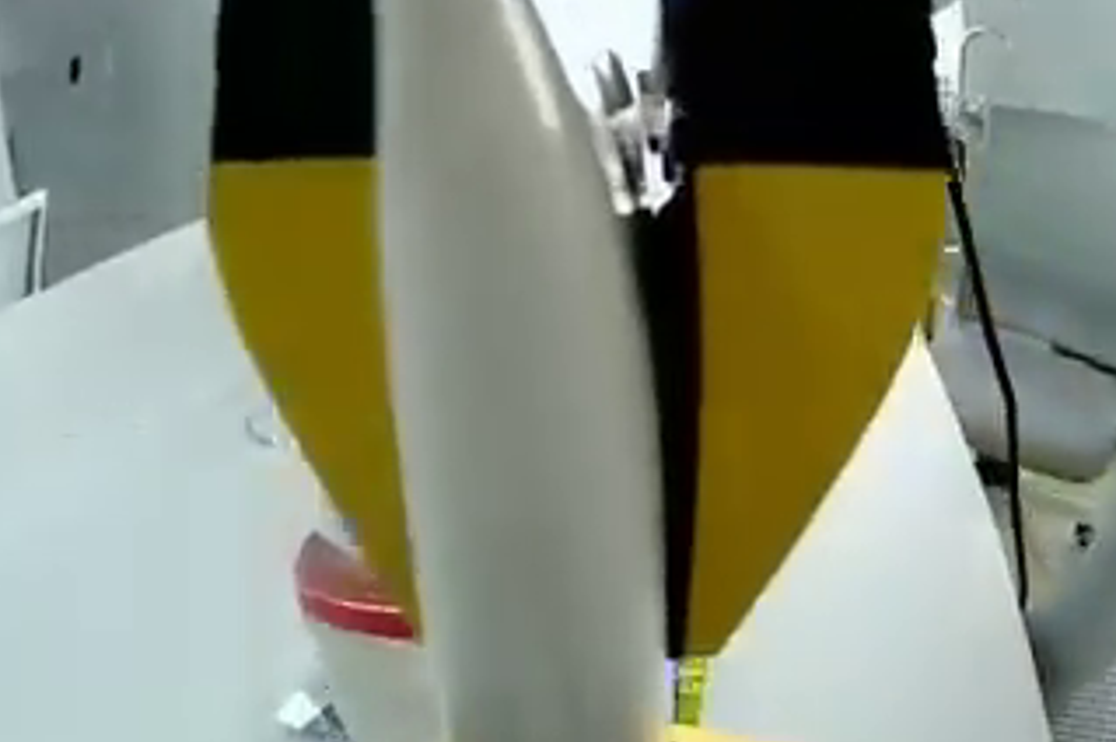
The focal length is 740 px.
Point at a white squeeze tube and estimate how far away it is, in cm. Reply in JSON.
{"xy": [512, 302], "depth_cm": 4.5}
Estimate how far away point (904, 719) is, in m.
0.237
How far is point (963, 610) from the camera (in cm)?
28.2
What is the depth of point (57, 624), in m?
0.312
